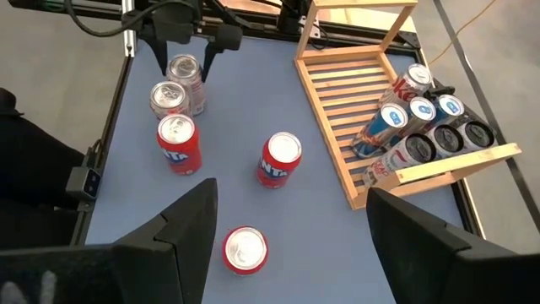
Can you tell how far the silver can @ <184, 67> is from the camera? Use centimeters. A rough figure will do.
48 centimeters.
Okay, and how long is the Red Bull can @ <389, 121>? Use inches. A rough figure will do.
5 inches.
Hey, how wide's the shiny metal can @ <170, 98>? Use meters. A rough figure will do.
0.06 meters.
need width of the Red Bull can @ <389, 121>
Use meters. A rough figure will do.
0.05 meters.
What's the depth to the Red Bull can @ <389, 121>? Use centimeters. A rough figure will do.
48 centimeters.
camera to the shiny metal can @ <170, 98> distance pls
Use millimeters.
445 millimeters.
